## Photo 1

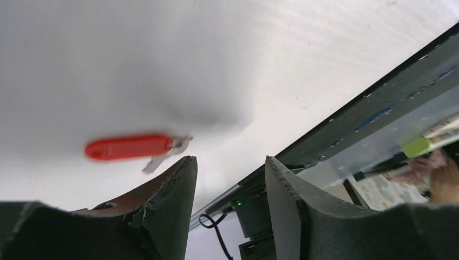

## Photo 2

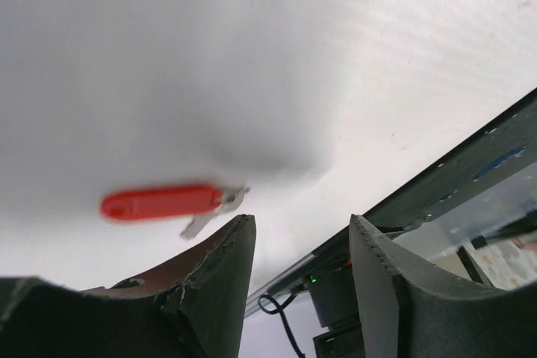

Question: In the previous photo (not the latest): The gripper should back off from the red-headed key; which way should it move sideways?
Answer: Right

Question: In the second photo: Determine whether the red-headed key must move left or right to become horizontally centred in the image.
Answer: Right

